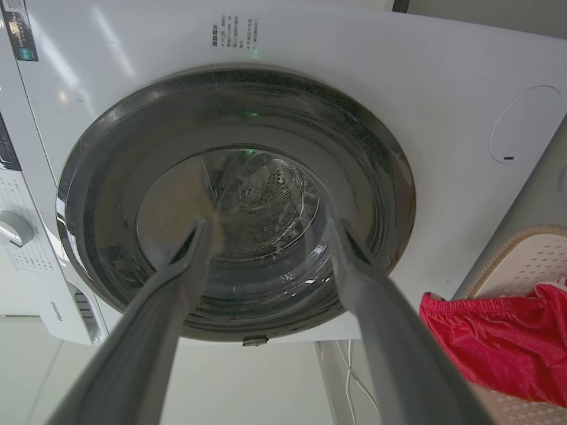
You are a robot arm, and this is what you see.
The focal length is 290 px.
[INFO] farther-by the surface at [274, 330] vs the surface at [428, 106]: 18.2 cm
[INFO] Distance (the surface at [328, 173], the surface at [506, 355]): 37.4 cm
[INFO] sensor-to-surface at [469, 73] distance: 37.4 cm
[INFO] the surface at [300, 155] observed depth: 37.7 cm
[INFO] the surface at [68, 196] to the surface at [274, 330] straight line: 41.8 cm
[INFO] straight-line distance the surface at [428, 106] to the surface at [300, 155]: 17.8 cm
